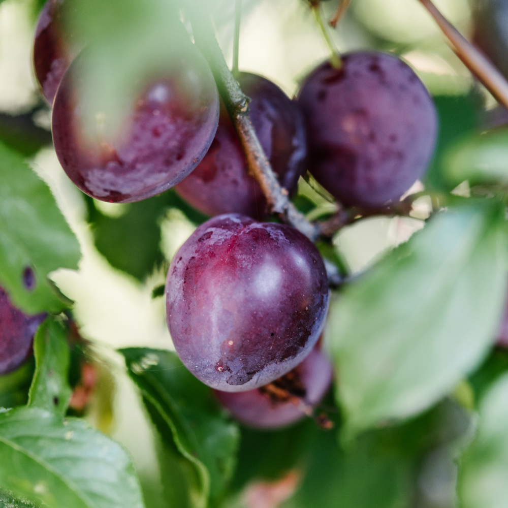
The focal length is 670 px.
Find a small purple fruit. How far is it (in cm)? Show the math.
Location: (142, 133)
Edge pixels: (64, 168), (217, 92)
Span in the image = √((217 − 64)² + (168 − 92)²) = 171 px
Actual span ≈ 3.7 cm
Depth = focal length × actual span / span in the image = 670 × 3.7 / 171 = 14.5 cm
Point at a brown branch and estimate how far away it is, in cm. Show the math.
Location: (246, 127)
Edge pixels: (191, 11), (311, 239)
Span in the image = √((311 − 191)² + (239 − 11)²) = 258 px
Actual span ≈ 6.3 cm
Depth = focal length × actual span / span in the image = 670 × 6.3 / 258 = 16.4 cm
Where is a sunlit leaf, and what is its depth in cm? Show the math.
Location: (51, 368)
Edge pixels: (51, 317), (51, 411)
Span in the image = 411 − 317 = 94 px
Actual span ≈ 2.5 cm
Depth = focal length × actual span / span in the image = 670 × 2.5 / 94 = 17.8 cm
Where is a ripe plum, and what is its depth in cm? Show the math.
Location: (245, 300)
Edge pixels: (221, 389), (266, 223)
Span in the image = √((266 − 221)² + (389 − 223)²) = 172 px
Actual span ≈ 4.1 cm
Depth = focal length × actual span / span in the image = 670 × 4.1 / 172 = 16.0 cm
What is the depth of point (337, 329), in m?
0.144
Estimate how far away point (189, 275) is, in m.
0.161
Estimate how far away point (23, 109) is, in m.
0.272
